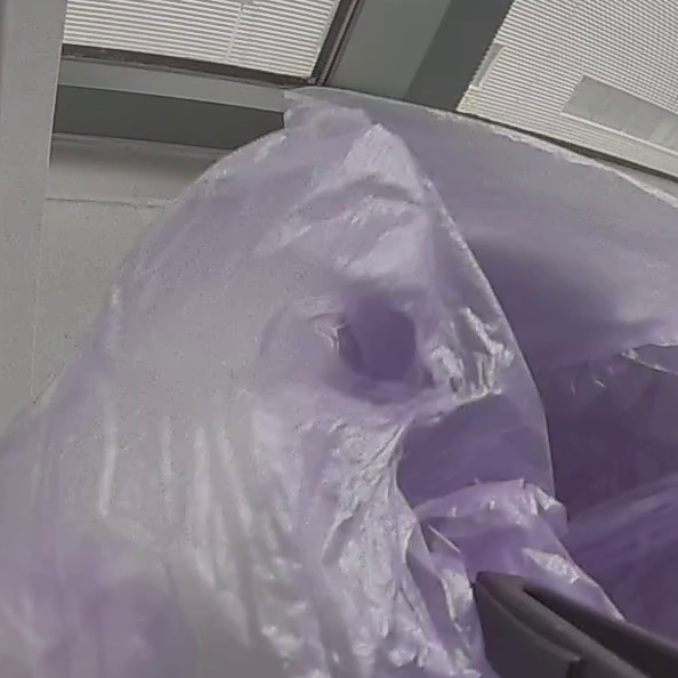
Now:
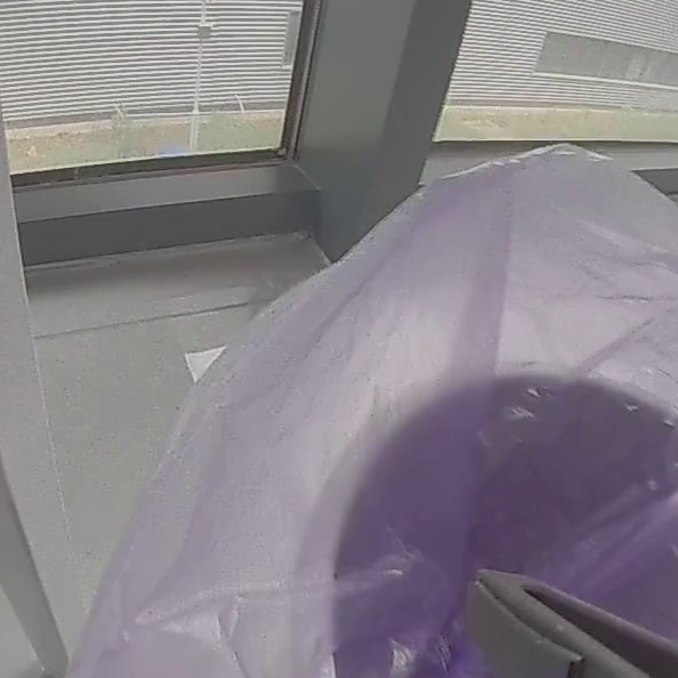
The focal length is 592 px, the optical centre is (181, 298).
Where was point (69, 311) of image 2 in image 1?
[76, 181]
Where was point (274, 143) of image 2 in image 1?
[301, 77]
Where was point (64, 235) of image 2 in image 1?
[85, 108]
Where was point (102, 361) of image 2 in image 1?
[91, 231]
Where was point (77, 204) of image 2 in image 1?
[97, 80]
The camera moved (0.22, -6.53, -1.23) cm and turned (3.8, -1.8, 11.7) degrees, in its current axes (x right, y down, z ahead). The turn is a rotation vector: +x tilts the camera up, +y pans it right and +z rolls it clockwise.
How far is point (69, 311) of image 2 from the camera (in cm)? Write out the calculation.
Same point in image 1: (76, 181)
Lens distortion: small
Corrected for the turn = (76, 181) rotated by (-3.8, 1.8, -11.7) degrees = (79, 243)
Disparity in y = 243 − 311 = -68 px
Pixels from centre = 243 − 298 = -55 px
Depth = (focal length × move down − pixels from centre × move ahead) ÷ disparity = (592 × (-6.53) − (-55) × (-1.23)) ÷ (-68) = (-3865.76 − 67.65) ÷ (-68) = -3933.41 ÷ (-68) = 57.8 cm
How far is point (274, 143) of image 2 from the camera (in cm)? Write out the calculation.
Same point in image 1: (301, 77)
Lens distortion: too large to triangulate
Depth by eye ≈ 69.0 cm
